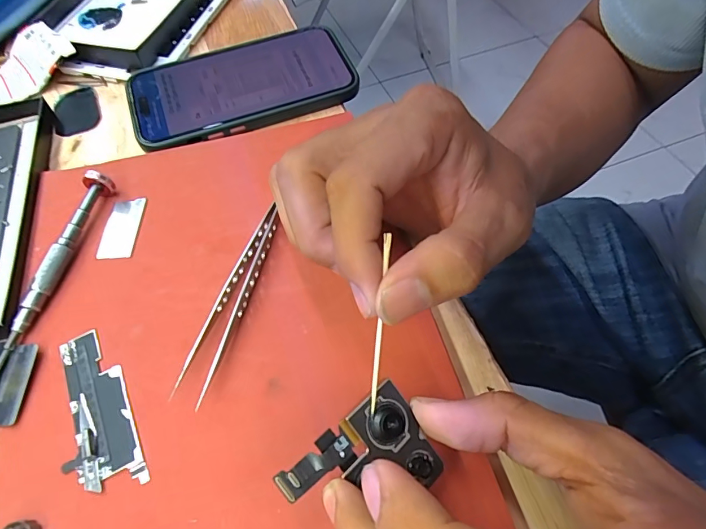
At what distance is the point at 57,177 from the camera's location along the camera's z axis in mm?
246

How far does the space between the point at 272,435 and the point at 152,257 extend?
4.44 inches

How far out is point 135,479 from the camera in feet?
0.535

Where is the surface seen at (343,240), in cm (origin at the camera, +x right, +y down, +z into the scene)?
(-0.4, -0.8, 14.3)

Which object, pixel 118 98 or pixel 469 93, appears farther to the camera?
pixel 469 93

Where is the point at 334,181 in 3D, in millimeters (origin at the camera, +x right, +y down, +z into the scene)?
(-6, -28, 143)

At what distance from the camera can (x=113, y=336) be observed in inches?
7.62

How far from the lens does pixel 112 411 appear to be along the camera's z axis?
6.90 inches

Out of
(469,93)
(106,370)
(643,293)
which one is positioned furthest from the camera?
(469,93)

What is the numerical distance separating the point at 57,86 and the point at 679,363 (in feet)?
1.669

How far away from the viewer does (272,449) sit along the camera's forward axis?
0.168 m

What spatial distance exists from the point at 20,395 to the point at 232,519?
0.362 feet

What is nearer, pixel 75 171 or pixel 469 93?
pixel 75 171

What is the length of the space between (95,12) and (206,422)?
352 mm

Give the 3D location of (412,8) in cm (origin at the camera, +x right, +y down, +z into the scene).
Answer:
(18.1, -79.0, 132.2)

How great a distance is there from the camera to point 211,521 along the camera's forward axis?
0.156 m

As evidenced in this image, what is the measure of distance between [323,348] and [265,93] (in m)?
0.178

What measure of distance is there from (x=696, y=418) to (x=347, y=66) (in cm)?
36.7

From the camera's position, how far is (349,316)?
0.653 feet

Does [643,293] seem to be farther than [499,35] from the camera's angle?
No

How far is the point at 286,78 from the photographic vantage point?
0.922 ft

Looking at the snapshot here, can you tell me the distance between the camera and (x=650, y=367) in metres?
0.365

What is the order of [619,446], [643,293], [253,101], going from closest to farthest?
[619,446], [253,101], [643,293]
